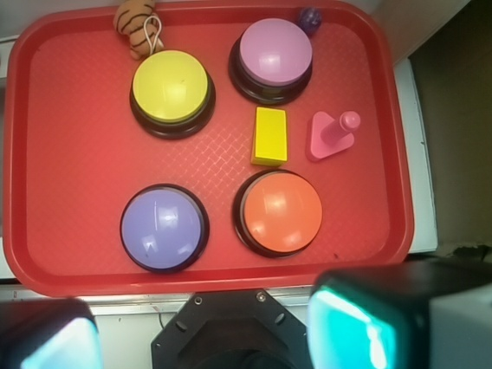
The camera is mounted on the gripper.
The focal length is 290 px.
Q1. Moving the purple button at (164, 229) only sideways to close the gap with the yellow wedge block at (269, 135), does it go right or left?
A) right B) left
A1. A

Q2. If I exchange the positions of the pink button at (271, 59) and the yellow button at (171, 92), which way does the pink button at (271, 59) travel in this photo, left or right?
A) right B) left
A2. B

Q3. Rotate this picture by 180°. Which side is the orange button at (279, 212) on relative to the yellow button at (171, 92), right or left?
A) left B) right
A3. A

Q4. To bring the pink button at (271, 59) into the middle of the view after focusing on the purple button at (164, 229), should I tell the operator to pan left or right?
A) left B) right
A4. B

